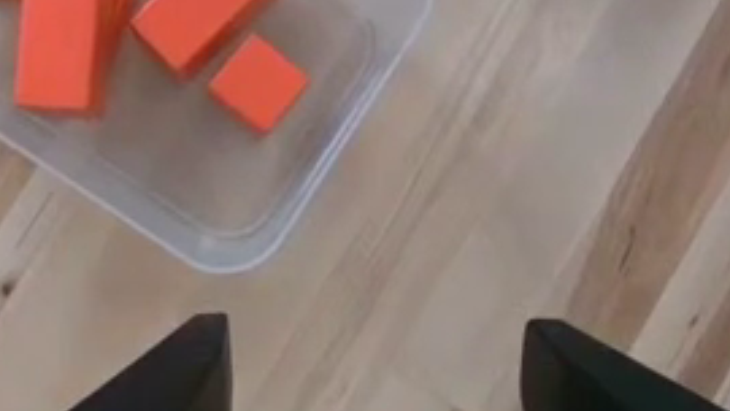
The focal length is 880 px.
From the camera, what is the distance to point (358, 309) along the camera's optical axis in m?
0.384

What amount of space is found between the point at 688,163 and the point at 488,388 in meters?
0.136

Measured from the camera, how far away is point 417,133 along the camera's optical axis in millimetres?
391

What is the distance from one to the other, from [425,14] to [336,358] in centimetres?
15.6

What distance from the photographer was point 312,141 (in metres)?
0.386

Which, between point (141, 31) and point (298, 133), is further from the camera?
point (298, 133)

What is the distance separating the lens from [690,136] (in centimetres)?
40.4

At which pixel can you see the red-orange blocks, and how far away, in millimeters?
[206,1], 353 millimeters

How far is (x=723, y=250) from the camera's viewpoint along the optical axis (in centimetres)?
40.3

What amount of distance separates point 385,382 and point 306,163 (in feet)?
0.334

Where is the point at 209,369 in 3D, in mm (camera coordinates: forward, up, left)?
(89, -17, 16)

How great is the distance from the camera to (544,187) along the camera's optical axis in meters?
0.395

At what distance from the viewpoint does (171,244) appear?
0.377 m

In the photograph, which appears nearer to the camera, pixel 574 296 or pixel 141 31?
pixel 141 31

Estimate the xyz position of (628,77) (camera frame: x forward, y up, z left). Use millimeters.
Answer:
(402, 58, -119)

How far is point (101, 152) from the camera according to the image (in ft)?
1.233

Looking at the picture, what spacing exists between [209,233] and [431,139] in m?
0.106

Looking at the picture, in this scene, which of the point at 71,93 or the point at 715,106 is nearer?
the point at 71,93
